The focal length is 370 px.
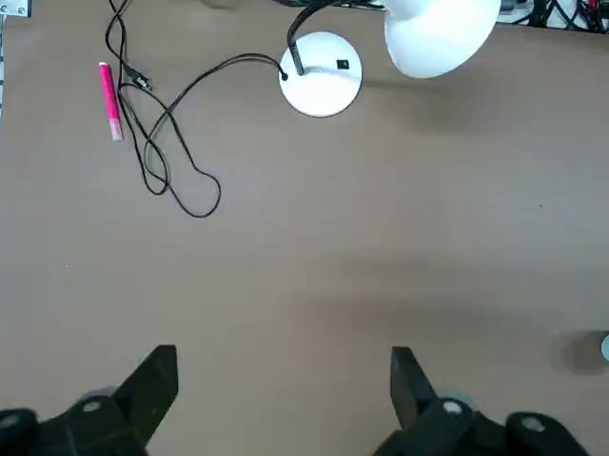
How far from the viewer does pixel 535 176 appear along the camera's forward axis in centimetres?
63.0

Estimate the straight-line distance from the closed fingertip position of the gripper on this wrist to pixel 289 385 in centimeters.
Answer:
54.8

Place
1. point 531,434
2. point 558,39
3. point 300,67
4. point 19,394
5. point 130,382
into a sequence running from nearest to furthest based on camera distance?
point 531,434
point 130,382
point 300,67
point 558,39
point 19,394

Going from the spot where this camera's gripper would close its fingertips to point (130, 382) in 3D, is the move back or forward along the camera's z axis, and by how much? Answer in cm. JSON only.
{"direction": "back", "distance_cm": 4.5}

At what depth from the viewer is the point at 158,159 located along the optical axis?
2.119ft

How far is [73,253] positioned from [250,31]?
50.1cm

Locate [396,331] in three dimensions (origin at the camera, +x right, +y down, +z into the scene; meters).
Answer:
(0.158, 0.172, 0.648)

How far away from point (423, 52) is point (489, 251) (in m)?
0.403

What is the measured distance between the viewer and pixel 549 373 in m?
0.644

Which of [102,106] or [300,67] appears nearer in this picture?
[300,67]

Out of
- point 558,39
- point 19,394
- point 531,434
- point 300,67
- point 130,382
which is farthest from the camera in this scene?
point 19,394

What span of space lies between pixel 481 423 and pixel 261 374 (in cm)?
61.2

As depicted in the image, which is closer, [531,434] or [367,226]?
[531,434]

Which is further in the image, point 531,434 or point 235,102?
point 235,102

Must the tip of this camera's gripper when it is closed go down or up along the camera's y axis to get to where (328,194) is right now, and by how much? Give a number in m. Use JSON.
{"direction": "up", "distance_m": 0.118}

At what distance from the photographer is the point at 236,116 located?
639 mm

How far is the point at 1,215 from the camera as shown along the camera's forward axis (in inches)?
25.88

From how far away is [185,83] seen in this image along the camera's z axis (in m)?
0.639

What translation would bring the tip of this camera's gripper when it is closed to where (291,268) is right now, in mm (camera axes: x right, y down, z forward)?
(-17, 11, 492)

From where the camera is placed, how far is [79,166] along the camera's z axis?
25.60 inches

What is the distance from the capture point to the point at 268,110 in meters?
0.637

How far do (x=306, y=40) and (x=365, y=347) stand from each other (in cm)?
53.7

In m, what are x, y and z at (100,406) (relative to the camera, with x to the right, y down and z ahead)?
(-0.055, 0.046, 0.097)

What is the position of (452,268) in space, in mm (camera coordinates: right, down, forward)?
(254, 61, 641)

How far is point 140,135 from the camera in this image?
64.5 centimetres

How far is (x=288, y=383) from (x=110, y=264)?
0.382 metres

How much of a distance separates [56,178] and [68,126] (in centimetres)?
9.4
